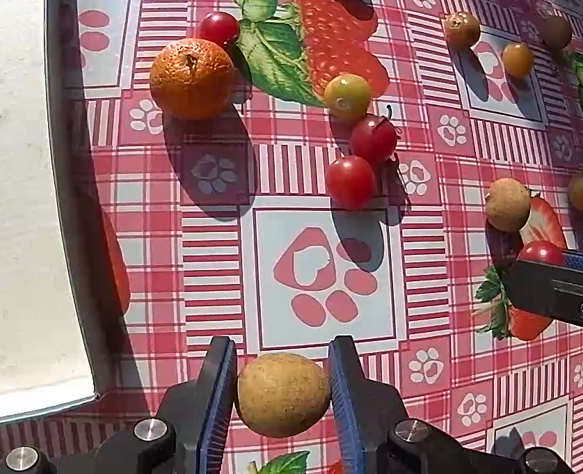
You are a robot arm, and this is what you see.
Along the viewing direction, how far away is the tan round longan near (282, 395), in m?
0.105 metres.
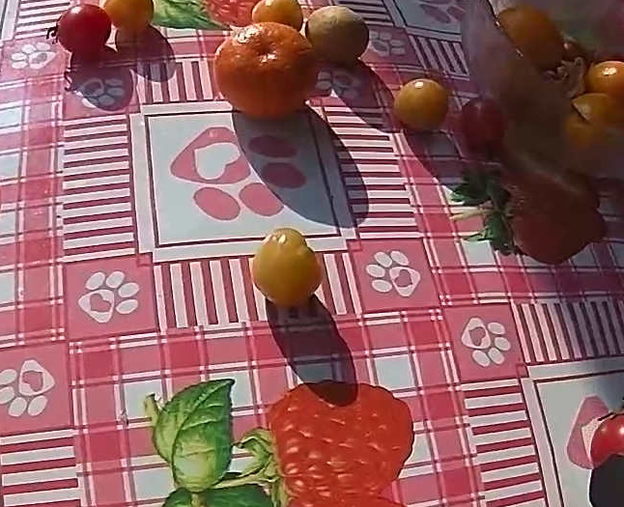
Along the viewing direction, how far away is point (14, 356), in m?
0.167 metres.
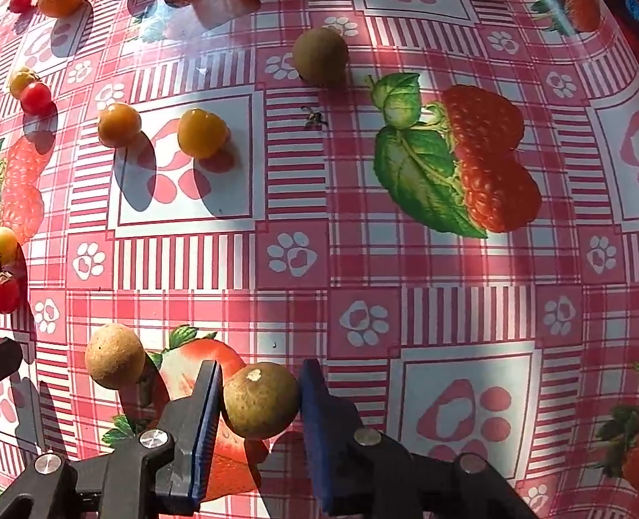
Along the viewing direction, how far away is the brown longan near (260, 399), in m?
0.096 metres.
